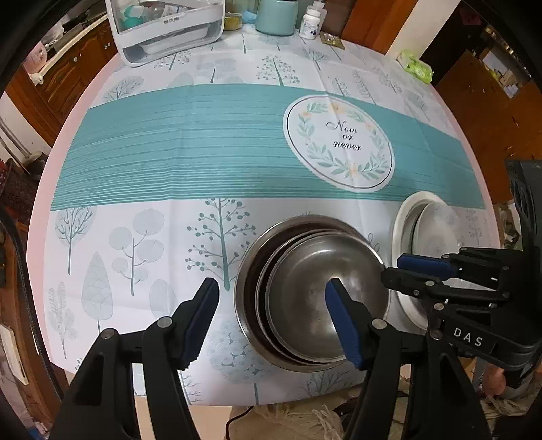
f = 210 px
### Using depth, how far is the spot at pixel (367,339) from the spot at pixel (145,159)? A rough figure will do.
Roughly 31 centimeters.

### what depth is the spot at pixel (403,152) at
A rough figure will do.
Roughly 32 centimeters from the viewpoint.

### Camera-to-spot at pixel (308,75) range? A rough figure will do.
Maybe 34 centimeters.

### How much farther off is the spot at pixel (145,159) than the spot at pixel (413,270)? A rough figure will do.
9 centimeters, approximately.

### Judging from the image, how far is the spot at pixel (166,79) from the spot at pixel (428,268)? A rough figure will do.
Estimated: 49 centimeters.

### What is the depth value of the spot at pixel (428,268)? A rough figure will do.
About 14 centimeters.

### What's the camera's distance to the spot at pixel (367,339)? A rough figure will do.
I'd estimate 7 centimeters.

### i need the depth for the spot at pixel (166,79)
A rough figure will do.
Its depth is about 29 centimeters.

